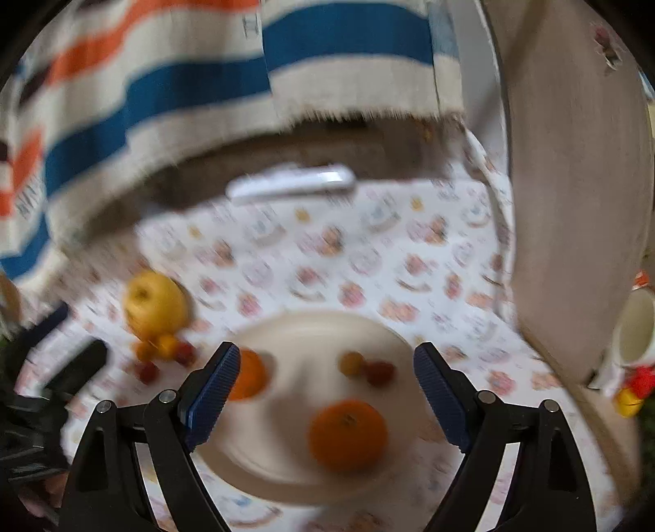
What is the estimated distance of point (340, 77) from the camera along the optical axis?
15.6 cm

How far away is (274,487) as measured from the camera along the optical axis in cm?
11.7

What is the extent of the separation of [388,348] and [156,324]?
0.26 meters

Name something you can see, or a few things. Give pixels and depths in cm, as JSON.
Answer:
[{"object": "plate", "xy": [295, 336], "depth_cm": 25.6}, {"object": "apple", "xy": [154, 305], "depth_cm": 24.3}]

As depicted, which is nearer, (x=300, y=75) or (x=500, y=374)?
(x=300, y=75)

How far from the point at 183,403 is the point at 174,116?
0.810ft

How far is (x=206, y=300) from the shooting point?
1.032 ft

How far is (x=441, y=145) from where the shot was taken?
24.9 centimetres

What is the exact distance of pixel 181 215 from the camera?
0.863 feet

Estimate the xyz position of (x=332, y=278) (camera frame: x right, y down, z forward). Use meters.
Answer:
(0.006, 0.003, 0.308)

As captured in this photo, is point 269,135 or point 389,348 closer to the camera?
point 389,348

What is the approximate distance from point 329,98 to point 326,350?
228mm

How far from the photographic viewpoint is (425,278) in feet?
0.96

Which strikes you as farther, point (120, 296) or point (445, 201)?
point (120, 296)

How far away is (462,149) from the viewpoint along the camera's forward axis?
0.28 meters

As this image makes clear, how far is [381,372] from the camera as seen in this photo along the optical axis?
7.37 inches

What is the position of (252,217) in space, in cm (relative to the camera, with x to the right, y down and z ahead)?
(-8.4, -6.6, 26.8)

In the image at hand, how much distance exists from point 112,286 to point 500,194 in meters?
0.58
